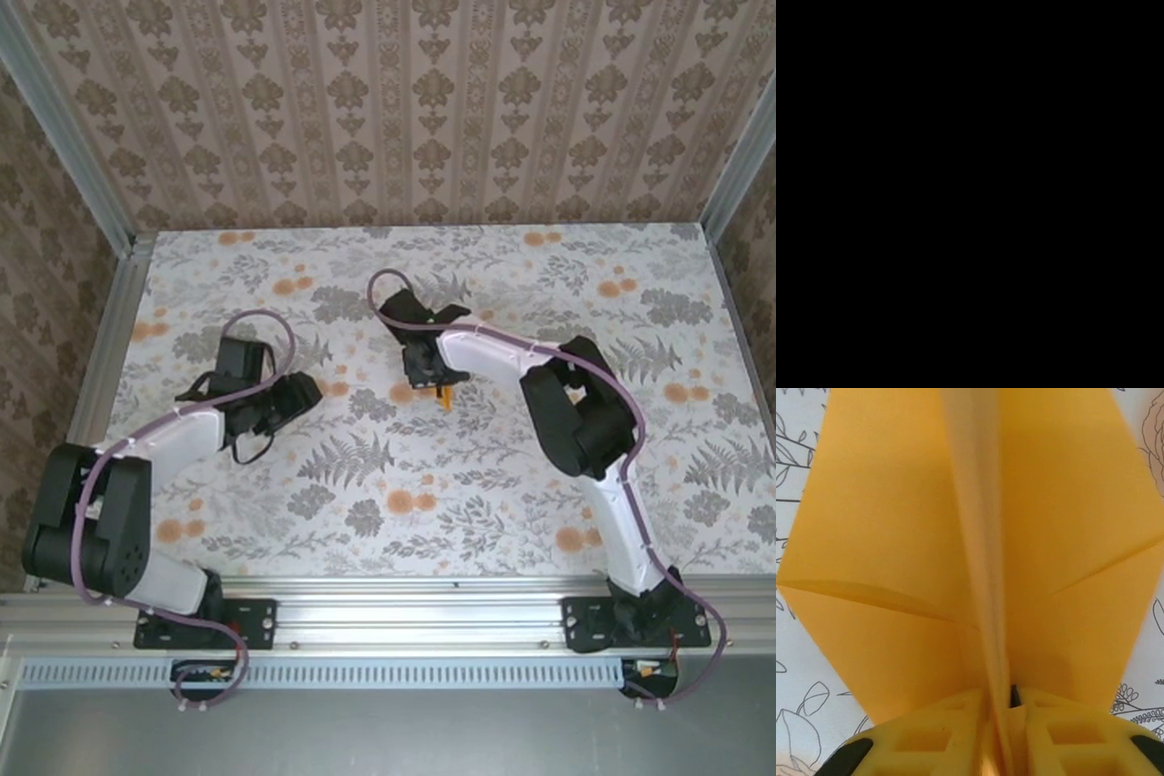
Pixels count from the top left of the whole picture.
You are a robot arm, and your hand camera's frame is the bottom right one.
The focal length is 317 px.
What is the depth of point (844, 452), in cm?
8.3
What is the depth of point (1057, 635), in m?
0.089
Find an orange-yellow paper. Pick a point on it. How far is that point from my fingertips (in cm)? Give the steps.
Where the fingertips would meet: pixel (999, 702), depth ≈ 9.3 cm
Orange-yellow paper: pixel (897, 549), depth ≈ 8.5 cm
Ahead = object depth - fingertip depth = 8.5 - 9.3 = -0.8 cm
Right of the fingertips ≈ -2.8 cm
Down from the fingertips ≈ -4.4 cm
Straight-line distance = sqrt(ahead^2 + right^2 + down^2) = sqrt((-0.8)^2 + (-2.8)^2 + (-4.4)^2) = 5.3 cm
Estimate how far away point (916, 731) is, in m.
0.069
